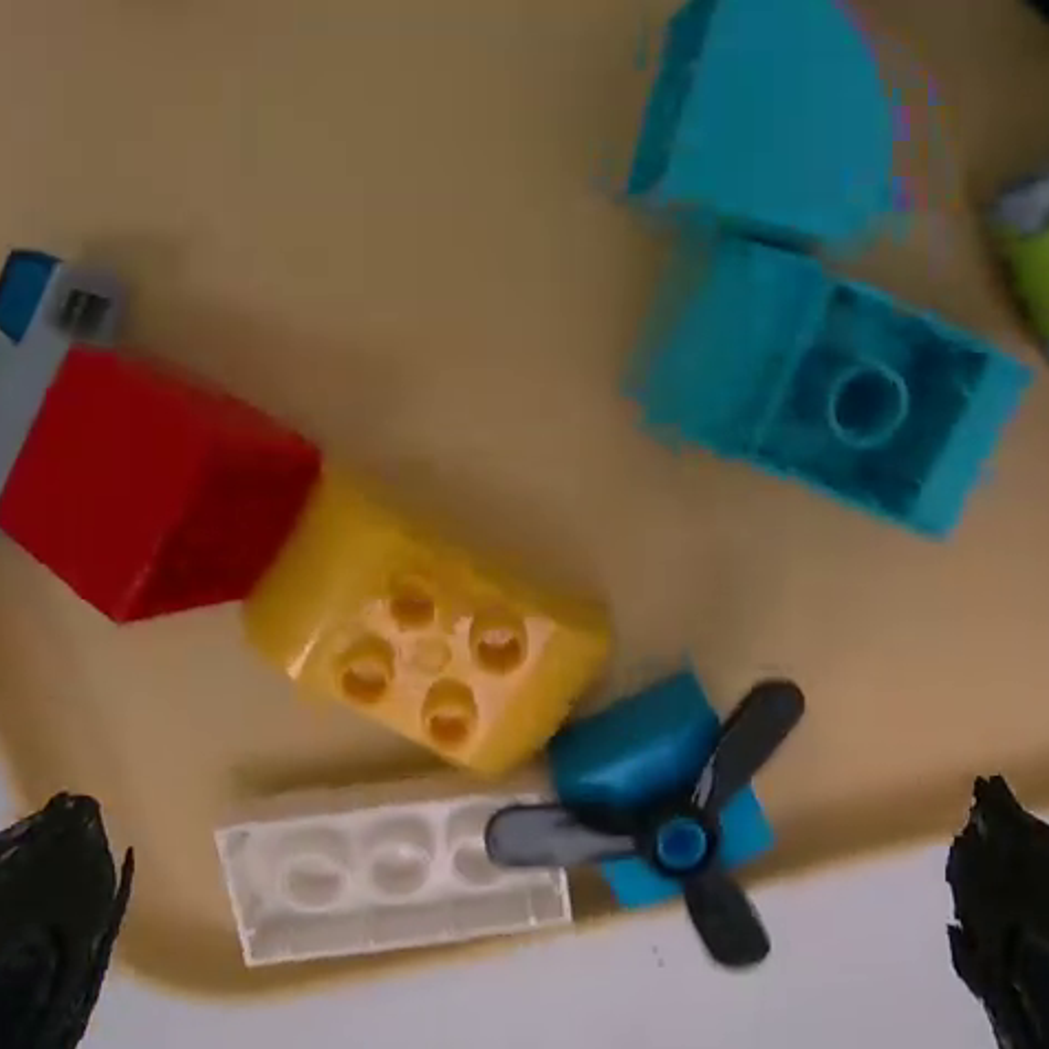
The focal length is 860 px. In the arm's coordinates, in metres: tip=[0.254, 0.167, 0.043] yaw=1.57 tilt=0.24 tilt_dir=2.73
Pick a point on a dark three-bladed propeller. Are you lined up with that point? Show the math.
Dark three-bladed propeller: pixel (679, 838)
Spot straight below the gripper: (495, 663)
Offset right in the image: about 0.031 m
Offset up in the image: about -0.032 m
Image right, in the arm's axes = (cos(yaw), sin(yaw)) = (cos(1.57), sin(1.57)) = (0.001, 1.000)
Image up, in the arm's axes = (-sin(yaw), cos(yaw)) = (-1.000, 0.001)
Move = offset right * image right + offset up * image up = 0.031 * (0.001, 1.000) + (-0.032) * (-1.000, 0.001) = (0.032, 0.031) m
Target = tip + move = (0.254, 0.167) + (0.032, 0.031) = (0.286, 0.198) m
Length of the move = sqrt(0.032^2 + 0.031^2) = 0.045 m
Lined up (within 0.02 m)? 0.045 >= 0.02, so no
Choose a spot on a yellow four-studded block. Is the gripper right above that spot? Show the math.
Yellow four-studded block: pixel (428, 640)
Spot straight below the gripper: (495, 663)
Offset right in the image: about -0.012 m
Offset up in the image: about 0.004 m
Image right, in the arm's axes = (cos(yaw), sin(yaw)) = (cos(1.57), sin(1.57)) = (0.001, 1.000)
Image up, in the arm's axes = (-sin(yaw), cos(yaw)) = (-1.000, 0.001)
Move = offset right * image right + offset up * image up = -0.012 * (0.001, 1.000) + 0.004 * (-1.000, 0.001) = (-0.004, -0.012) m
Target = tip + move = (0.254, 0.167) + (-0.004, -0.012) = (0.250, 0.155) m
Length of the move = sqrt((-0.004)^2 + (-0.012)^2) = 0.013 m
Lined up (within 0.02 m)? 0.013 < 0.02, so yes
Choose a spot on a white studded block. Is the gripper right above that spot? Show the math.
White studded block: pixel (384, 880)
Spot straight below the gripper: (495, 663)
Offset right in the image: about -0.022 m
Offset up in the image: about -0.050 m
Image right, in the arm's axes = (cos(yaw), sin(yaw)) = (cos(1.57), sin(1.57)) = (0.001, 1.000)
Image up, in the arm's axes = (-sin(yaw), cos(yaw)) = (-1.000, 0.001)
Move = offset right * image right + offset up * image up = -0.022 * (0.001, 1.000) + (-0.050) * (-1.000, 0.001) = (0.050, -0.022) m
Target = tip + move = (0.254, 0.167) + (0.050, -0.022) = (0.304, 0.145) m
Length of the move = sqrt(0.050^2 + (-0.022)^2) = 0.055 m
Lined up (within 0.02 m)? 0.055 >= 0.02, so no
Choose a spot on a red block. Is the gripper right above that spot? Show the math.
Red block: pixel (155, 488)
Spot straight below the gripper: (495, 663)
Offset right in the image: about -0.051 m
Offset up in the image: about 0.033 m
Image right, in the arm's axes = (cos(yaw), sin(yaw)) = (cos(1.57), sin(1.57)) = (0.001, 1.000)
Image up, in the arm's axes = (-sin(yaw), cos(yaw)) = (-1.000, 0.001)
Move = offset right * image right + offset up * image up = -0.051 * (0.001, 1.000) + 0.033 * (-1.000, 0.001) = (-0.033, -0.051) m
Target = tip + move = (0.254, 0.167) + (-0.033, -0.051) = (0.221, 0.116) m
Length of the move = sqrt((-0.033)^2 + (-0.051)^2) = 0.061 m
Lined up (within 0.02 m)? 0.061 >= 0.02, so no
